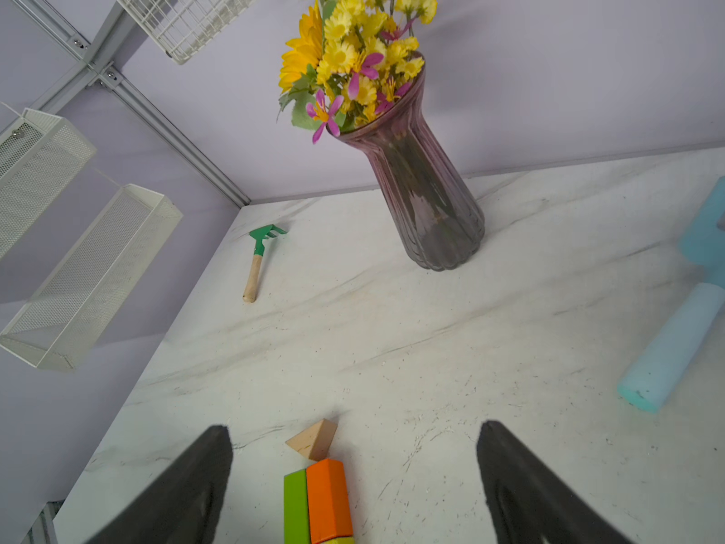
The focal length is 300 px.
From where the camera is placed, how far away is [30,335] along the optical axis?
0.53 m

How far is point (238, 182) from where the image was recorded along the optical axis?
0.78m

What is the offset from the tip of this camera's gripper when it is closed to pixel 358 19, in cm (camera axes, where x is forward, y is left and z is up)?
(11.2, 0.0, 21.2)

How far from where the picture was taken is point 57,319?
549 millimetres

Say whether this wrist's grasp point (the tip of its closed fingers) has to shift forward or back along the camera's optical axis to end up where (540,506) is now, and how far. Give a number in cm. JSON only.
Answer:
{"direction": "back", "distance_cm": 2.8}

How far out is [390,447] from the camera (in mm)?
321

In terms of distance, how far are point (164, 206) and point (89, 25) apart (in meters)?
0.32

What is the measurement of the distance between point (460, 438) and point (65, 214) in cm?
76.1

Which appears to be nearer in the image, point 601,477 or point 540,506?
point 540,506

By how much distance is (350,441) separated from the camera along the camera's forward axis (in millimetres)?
345

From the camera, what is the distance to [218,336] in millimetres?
575

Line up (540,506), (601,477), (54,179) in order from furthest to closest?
(54,179) > (601,477) > (540,506)

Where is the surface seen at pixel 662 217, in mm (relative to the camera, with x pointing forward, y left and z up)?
(302, -286, 49)

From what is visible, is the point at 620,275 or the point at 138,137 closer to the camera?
the point at 620,275

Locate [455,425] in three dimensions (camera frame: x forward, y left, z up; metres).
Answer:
(0.303, -0.089, -0.139)

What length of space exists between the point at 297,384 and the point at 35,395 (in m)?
0.56

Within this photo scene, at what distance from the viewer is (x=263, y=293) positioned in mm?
567

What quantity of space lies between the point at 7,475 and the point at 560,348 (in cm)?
92.1

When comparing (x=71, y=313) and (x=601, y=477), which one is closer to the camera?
(x=601, y=477)

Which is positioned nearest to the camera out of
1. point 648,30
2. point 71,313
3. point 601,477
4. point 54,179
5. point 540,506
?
point 540,506

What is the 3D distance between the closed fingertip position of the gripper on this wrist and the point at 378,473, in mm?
261

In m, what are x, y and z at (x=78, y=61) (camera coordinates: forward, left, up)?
(0.554, 0.548, 0.377)

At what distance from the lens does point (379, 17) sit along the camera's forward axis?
0.725 feet

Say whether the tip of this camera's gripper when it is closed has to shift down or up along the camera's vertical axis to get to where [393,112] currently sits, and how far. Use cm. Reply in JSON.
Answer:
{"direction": "up", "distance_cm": 16.5}

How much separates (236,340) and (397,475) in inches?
14.06

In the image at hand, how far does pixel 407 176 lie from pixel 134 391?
70.4cm

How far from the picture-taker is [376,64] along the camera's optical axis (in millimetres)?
221
